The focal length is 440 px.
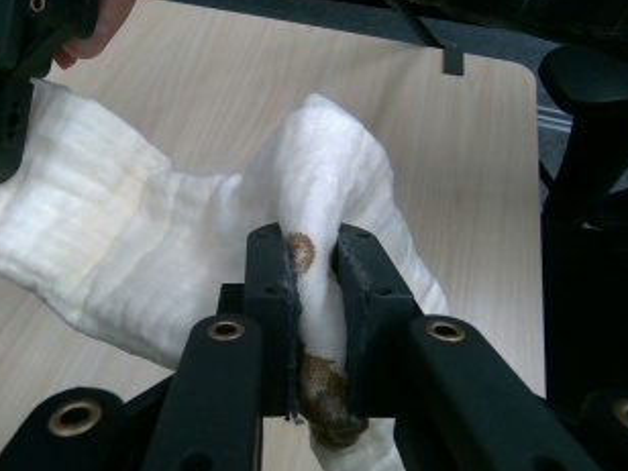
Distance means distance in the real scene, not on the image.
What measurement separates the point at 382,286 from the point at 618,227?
1.494 ft

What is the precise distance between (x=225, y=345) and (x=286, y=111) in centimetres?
38.5

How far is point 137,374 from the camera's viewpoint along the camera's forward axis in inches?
11.28

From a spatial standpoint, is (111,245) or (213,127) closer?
(111,245)

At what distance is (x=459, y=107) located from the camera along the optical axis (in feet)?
1.462

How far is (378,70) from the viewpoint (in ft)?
1.531

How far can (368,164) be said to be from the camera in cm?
12.1

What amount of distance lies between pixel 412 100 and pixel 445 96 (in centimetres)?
3.4

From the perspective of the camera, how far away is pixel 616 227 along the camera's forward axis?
446 mm

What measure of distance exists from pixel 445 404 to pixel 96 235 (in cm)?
13.0

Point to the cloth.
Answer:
(143, 241)

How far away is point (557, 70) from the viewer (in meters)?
0.457

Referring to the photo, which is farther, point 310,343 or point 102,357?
point 102,357

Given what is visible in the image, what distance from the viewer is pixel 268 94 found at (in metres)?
0.436

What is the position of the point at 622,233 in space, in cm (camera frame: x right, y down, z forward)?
(28.6, -0.2, 44.1)

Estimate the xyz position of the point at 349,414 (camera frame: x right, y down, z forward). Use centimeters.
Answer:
(0.6, 3.3, 8.2)

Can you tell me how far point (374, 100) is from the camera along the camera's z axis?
442mm
